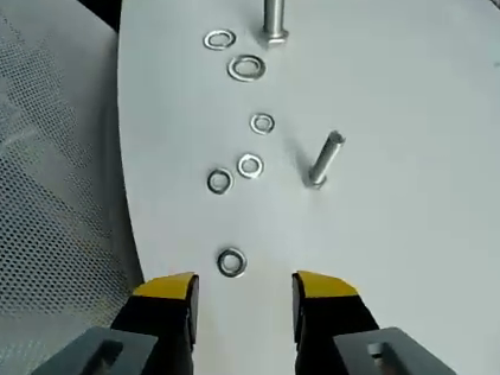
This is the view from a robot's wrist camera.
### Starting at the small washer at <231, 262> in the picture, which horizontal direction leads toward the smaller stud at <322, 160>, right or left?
right

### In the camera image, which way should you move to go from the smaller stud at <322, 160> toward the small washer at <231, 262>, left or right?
left

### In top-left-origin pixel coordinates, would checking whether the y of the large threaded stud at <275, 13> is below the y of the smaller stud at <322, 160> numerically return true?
yes

